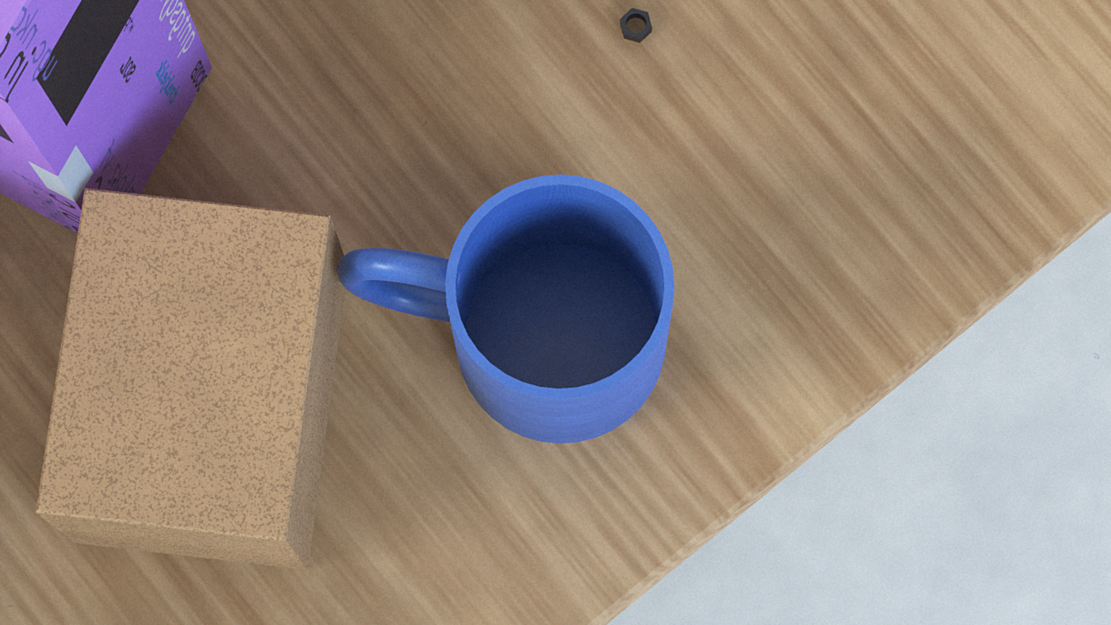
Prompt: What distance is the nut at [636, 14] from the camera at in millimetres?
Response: The nut at [636, 14] sits about 1002 millimeters away.

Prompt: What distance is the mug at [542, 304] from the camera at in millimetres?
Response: The mug at [542, 304] sits about 982 millimeters away.

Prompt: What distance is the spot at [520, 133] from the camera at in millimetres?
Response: The spot at [520, 133] sits about 998 millimeters away.

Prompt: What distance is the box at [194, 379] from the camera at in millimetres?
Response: The box at [194, 379] sits about 906 millimeters away.

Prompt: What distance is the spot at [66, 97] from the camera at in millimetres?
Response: The spot at [66, 97] sits about 862 millimeters away.

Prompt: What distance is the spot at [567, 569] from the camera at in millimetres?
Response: The spot at [567, 569] sits about 969 millimeters away.

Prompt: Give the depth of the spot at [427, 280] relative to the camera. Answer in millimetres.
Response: Its depth is about 913 millimeters.

